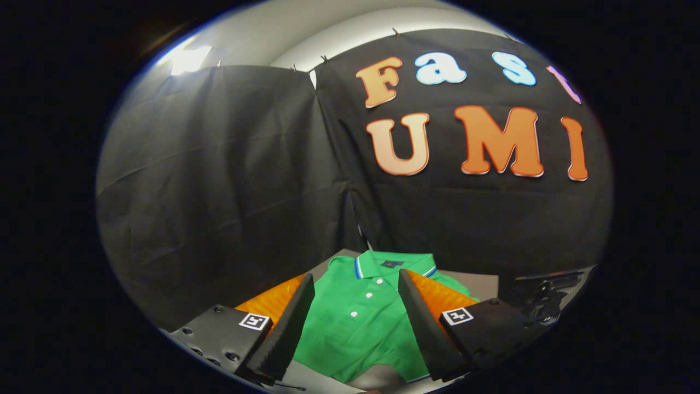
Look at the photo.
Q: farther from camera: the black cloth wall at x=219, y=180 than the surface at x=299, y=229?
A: no
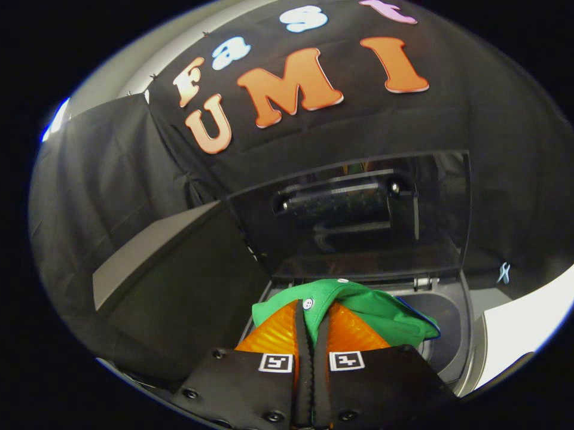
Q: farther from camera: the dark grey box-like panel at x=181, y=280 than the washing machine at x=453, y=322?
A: yes
